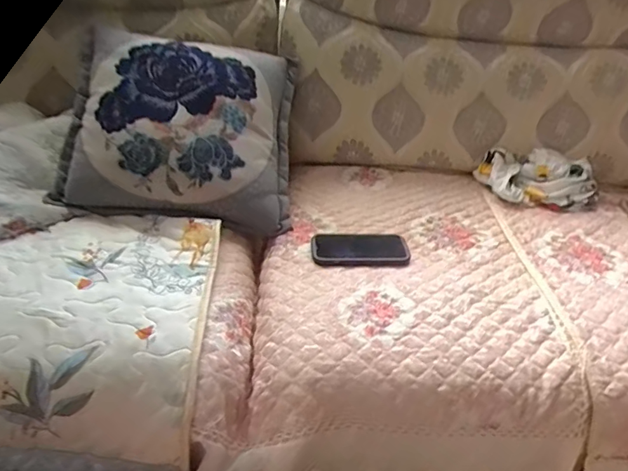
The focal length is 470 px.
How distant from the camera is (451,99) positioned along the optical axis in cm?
97.6

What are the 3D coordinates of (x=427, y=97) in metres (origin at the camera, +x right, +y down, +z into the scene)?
(0.234, -0.286, 0.975)

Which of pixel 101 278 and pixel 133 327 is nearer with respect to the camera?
pixel 133 327

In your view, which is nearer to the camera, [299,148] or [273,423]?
[273,423]

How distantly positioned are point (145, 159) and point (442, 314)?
541 mm

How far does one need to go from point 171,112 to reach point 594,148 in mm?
867

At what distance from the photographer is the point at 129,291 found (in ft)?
2.14

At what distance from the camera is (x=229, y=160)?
2.649 ft

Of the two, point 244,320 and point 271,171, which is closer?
point 244,320

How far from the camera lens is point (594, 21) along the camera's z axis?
3.195 feet

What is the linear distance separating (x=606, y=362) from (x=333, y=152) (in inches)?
24.82

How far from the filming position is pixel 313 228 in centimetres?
82.1

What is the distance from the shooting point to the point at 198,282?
679 mm

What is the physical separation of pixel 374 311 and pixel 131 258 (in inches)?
14.56

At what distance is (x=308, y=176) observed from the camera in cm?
101.0

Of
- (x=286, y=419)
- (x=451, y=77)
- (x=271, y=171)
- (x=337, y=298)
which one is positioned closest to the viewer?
(x=286, y=419)

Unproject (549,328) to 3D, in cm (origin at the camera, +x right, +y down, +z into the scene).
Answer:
(32.1, 12.7, 64.3)

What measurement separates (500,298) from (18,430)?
2.149 feet

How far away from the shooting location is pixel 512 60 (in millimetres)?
975

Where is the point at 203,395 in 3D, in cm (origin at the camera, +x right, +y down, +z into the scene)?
(-13.5, 19.5, 57.6)

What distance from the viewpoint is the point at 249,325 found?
2.237ft

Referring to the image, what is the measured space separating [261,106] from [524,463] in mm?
697

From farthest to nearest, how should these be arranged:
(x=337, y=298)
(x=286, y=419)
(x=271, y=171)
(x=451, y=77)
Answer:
(x=451, y=77), (x=271, y=171), (x=337, y=298), (x=286, y=419)
